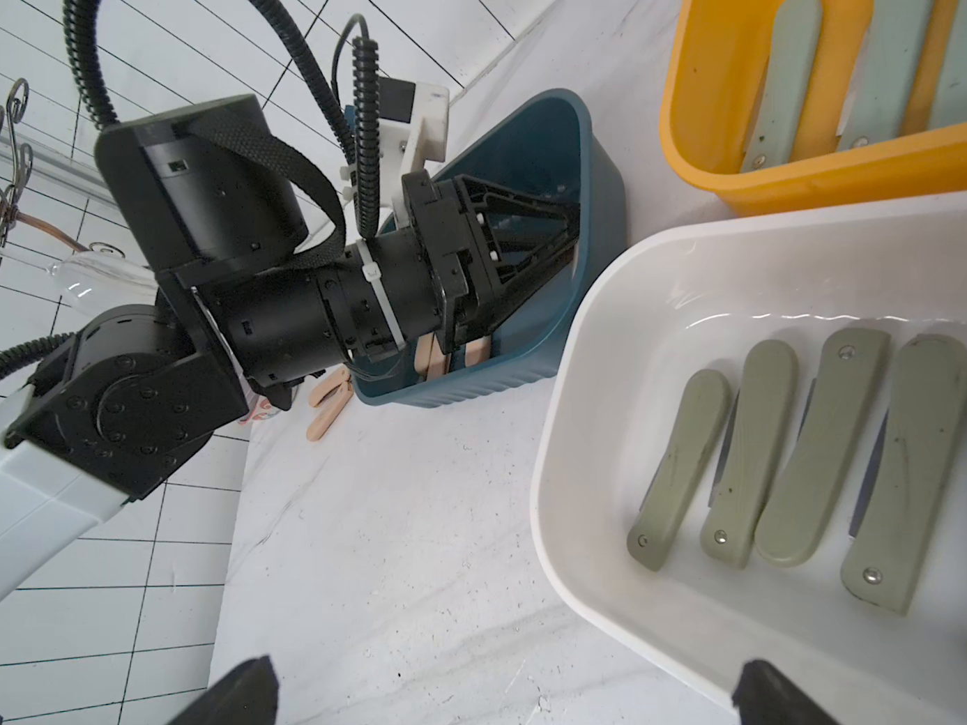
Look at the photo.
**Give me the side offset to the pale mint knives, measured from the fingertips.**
About 6.6 in right, I think.

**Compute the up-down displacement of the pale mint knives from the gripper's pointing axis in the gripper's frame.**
Offset is 4.8 in up.

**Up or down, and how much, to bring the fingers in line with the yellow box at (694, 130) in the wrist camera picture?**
The yellow box at (694, 130) is 4.1 in up.

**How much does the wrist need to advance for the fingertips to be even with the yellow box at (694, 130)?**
I'd say 8.0 in.

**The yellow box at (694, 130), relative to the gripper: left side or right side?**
From what I can see, right.

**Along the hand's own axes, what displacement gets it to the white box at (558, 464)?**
Go 1.0 in right, 1.5 in down and 5.5 in forward.

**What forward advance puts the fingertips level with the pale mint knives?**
7.4 in or so.

